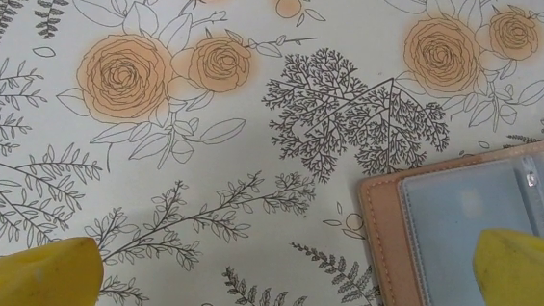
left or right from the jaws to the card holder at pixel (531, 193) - right
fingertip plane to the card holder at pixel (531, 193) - 2.7 in
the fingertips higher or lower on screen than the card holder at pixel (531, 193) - lower
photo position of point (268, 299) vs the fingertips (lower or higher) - lower
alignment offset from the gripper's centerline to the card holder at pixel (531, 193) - right: 4.5 in, down: 1.4 in
